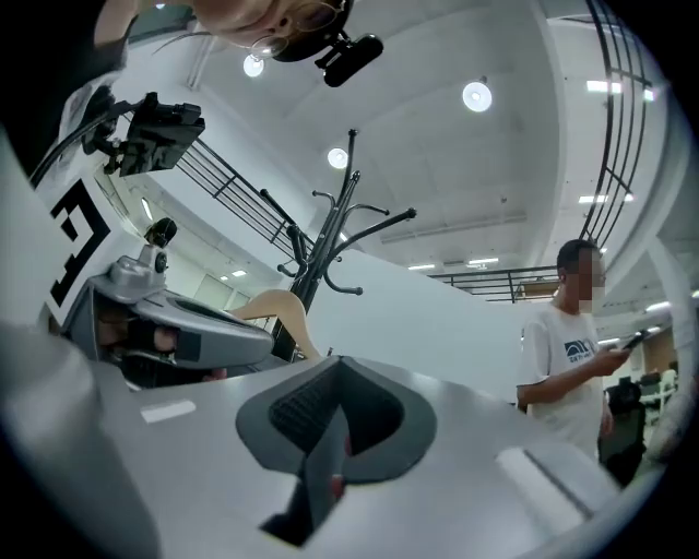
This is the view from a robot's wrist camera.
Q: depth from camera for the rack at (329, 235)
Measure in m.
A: 0.39
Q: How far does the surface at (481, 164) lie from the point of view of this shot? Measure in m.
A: 3.03
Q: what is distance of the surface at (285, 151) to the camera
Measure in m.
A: 3.64
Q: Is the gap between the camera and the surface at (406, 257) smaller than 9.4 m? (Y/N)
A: Y
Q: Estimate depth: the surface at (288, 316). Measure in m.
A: 0.26
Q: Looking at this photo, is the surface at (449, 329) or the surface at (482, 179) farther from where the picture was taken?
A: surface at (482, 179)
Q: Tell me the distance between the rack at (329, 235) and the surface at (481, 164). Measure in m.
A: 5.12
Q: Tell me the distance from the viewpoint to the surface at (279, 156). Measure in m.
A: 3.73
